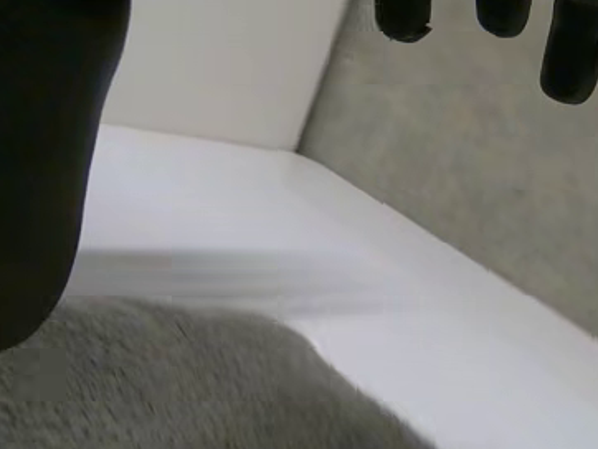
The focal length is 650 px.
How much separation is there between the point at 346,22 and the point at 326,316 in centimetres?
57.9

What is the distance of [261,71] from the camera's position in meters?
0.888

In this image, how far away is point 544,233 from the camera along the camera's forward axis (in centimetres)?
70.8

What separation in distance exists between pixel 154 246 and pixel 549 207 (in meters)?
0.437

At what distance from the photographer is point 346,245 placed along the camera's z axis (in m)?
0.659

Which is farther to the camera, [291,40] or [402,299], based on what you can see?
[291,40]

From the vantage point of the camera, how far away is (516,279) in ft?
2.395

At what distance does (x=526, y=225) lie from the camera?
2.377 feet

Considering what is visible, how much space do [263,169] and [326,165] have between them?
0.500ft

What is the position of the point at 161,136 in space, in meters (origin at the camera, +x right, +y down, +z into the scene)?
(-0.163, -0.105, 0.816)

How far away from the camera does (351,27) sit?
936 mm

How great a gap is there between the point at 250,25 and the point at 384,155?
238 millimetres

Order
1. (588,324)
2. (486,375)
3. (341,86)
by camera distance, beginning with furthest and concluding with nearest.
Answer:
(341,86) > (588,324) > (486,375)

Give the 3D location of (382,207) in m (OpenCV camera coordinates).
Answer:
(0.112, -0.023, 0.863)

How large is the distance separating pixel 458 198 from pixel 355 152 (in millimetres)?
185

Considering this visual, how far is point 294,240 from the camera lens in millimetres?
625

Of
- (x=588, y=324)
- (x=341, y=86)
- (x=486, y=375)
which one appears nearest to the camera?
(x=486, y=375)

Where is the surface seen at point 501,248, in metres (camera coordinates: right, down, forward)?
(0.238, 0.028, 0.746)

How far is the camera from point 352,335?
1.546 ft

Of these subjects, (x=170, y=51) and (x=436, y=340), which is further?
(x=170, y=51)

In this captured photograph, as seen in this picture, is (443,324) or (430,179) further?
(430,179)

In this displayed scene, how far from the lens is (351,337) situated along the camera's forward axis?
0.467m

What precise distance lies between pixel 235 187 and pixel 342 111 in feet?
0.940
